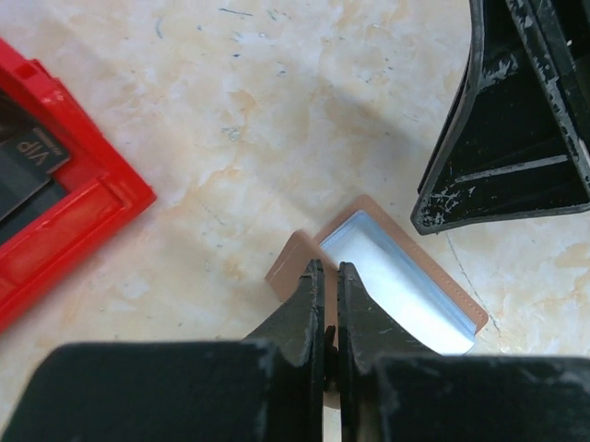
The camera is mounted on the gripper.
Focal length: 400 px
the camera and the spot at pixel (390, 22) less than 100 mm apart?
No
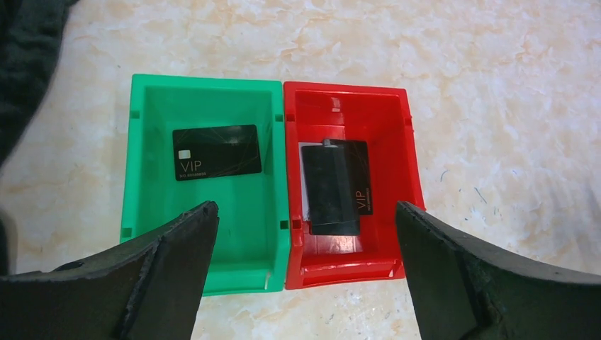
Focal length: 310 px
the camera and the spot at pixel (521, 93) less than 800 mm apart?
Yes
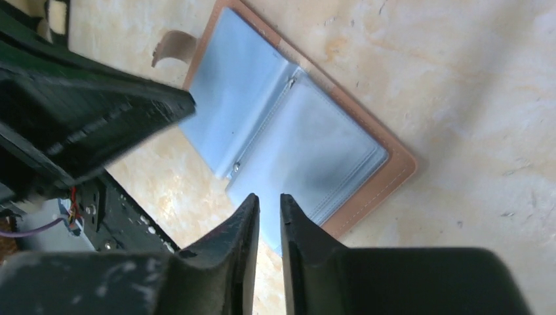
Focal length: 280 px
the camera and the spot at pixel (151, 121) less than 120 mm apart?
No
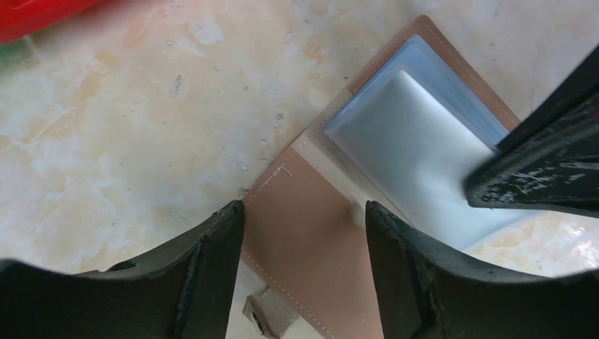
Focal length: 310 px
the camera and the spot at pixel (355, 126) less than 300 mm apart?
Yes
